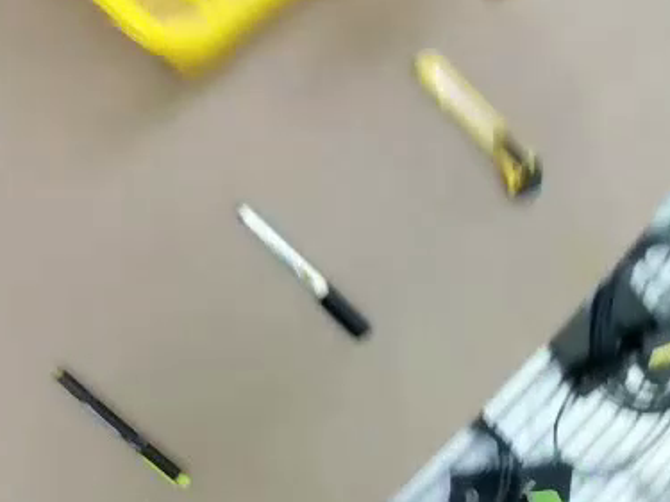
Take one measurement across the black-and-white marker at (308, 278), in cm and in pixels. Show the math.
Actual span ≈ 13.8 cm
Edge pixels: (239, 209), (367, 336)
Span in the image = √((367 - 239)² + (336 - 209)²) = 180 px
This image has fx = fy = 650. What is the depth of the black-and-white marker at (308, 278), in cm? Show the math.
Distance = focal length × actual span / span in the image = 650 × 13.8 / 180 = 49.8 cm
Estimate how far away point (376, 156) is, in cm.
49.5
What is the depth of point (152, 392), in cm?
48.8
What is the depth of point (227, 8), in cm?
28.9
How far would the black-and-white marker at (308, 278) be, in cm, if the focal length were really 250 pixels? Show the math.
Distance = focal length × actual span / span in the image = 250 × 13.8 / 180 = 19.2 cm
